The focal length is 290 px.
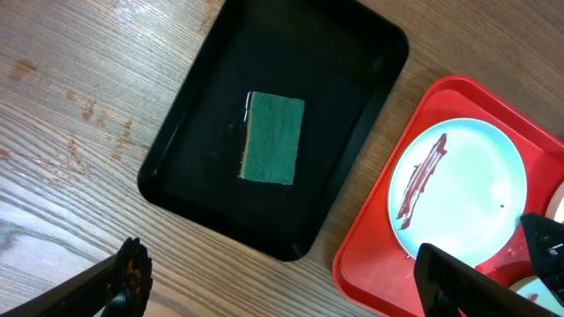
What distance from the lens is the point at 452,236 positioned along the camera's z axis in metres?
0.36

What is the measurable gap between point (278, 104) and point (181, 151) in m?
0.11

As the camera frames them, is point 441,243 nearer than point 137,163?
No

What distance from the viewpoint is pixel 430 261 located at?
8.6 cm

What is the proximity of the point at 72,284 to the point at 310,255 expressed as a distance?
0.30m

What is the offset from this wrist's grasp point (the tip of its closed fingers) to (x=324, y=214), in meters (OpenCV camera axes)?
(0.046, 0.024, 0.208)

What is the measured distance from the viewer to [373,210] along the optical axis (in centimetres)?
34.5

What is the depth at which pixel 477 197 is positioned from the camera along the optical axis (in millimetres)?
361

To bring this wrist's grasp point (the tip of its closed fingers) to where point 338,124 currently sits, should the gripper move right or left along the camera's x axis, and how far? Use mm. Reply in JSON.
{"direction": "right", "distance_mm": 65}

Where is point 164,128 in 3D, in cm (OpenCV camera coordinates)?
(-11.3, -3.0, 27.2)

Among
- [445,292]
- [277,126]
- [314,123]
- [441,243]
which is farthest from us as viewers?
[441,243]

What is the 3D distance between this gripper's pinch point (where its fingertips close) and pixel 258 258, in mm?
250

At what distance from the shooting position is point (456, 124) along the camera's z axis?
1.123ft

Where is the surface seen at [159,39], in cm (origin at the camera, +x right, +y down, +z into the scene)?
(-12.8, -12.6, 29.7)

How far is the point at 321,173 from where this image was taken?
1.082 feet

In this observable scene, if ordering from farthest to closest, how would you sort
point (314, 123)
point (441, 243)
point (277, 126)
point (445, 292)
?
point (441, 243), point (314, 123), point (277, 126), point (445, 292)

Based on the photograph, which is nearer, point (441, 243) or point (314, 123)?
point (314, 123)

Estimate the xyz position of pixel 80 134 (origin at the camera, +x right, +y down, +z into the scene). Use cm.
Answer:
(-20.8, -2.6, 29.3)

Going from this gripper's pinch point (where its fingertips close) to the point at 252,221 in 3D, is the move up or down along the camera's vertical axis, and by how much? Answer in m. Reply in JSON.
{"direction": "down", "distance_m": 0.036}

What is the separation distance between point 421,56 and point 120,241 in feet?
1.32

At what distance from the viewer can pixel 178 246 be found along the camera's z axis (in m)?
0.32

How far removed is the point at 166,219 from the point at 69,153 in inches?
4.69

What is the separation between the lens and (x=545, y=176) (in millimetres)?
375

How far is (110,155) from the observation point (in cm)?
29.8

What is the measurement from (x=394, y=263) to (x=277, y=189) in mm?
177

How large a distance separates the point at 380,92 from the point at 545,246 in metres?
0.24

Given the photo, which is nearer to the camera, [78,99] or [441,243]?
[78,99]
